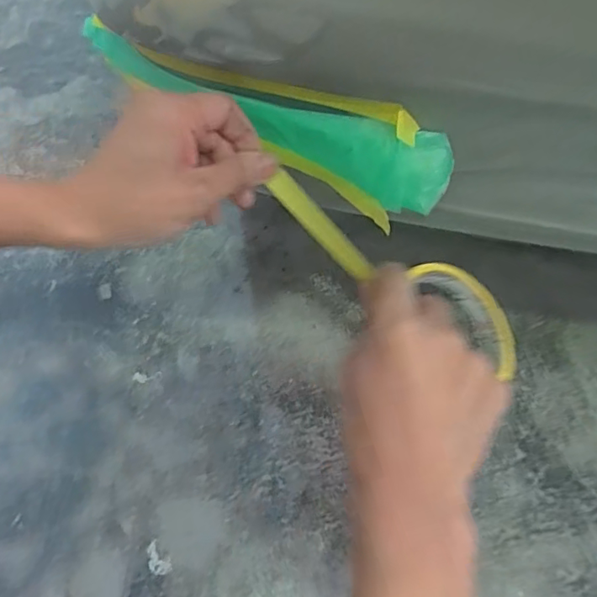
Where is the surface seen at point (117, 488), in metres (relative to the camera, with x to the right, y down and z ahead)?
(-0.201, 0.206, 0.613)

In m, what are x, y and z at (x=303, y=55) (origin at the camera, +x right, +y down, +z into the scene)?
(0.003, -0.137, 0.289)

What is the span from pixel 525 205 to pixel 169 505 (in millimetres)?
468

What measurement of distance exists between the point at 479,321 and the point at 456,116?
157mm

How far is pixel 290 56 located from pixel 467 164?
139 mm

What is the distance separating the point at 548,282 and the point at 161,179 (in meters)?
0.766

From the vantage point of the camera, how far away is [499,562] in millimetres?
629

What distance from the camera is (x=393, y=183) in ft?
1.106

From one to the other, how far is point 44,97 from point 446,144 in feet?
3.379

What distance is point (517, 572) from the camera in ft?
2.053

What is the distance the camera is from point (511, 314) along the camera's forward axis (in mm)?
855

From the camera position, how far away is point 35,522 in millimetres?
581

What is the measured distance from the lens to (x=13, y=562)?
0.557 m

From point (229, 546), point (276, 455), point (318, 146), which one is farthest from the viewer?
point (276, 455)

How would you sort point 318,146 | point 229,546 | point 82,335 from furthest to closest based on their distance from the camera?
1. point 82,335
2. point 229,546
3. point 318,146

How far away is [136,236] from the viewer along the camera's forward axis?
0.304 meters

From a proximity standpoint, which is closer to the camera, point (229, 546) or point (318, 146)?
point (318, 146)

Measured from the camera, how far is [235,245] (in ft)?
2.853

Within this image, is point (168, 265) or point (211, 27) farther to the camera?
point (168, 265)

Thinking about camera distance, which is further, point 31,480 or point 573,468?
point 573,468

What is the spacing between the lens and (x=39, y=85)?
1.115 meters

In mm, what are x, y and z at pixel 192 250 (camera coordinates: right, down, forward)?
(-170, -79, 853)

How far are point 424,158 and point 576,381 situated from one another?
0.576 m
